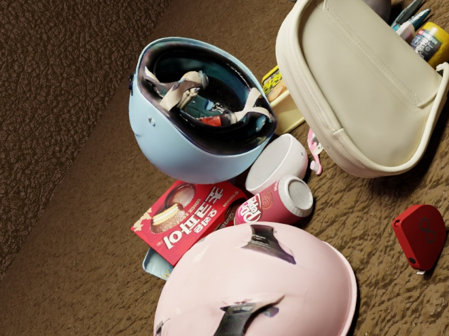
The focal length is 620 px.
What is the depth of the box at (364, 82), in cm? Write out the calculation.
Edge pixels: (368, 10), (368, 158)
Real size across the view ~ 20.7 cm
Size in pixels = 158 - 10 = 148 px
Distance from the camera = focal length * real size / size in pixels = 620 * 20.7 / 148 = 86.7 cm
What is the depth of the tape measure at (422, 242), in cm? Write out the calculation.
Edge pixels: (408, 207), (435, 264)
Real size across the view ~ 6.2 cm
Size in pixels = sqrt((435 - 408)**2 + (264 - 207)**2) = 63 px
Distance from the camera = focal length * real size / size in pixels = 620 * 6.2 / 63 = 61.0 cm
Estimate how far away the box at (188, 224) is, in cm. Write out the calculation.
Edge pixels: (144, 270), (231, 184)
Real size across the view ~ 20.6 cm
Size in pixels = sqrt((231 - 144)**2 + (270 - 184)**2) = 122 px
Distance from the camera = focal length * real size / size in pixels = 620 * 20.6 / 122 = 104.7 cm
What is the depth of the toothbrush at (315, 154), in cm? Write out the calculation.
Edge pixels: (312, 130), (318, 175)
Real size across the view ~ 7.0 cm
Size in pixels = sqrt((318 - 312)**2 + (175 - 130)**2) = 45 px
Distance from the camera = focal length * real size / size in pixels = 620 * 7.0 / 45 = 96.4 cm
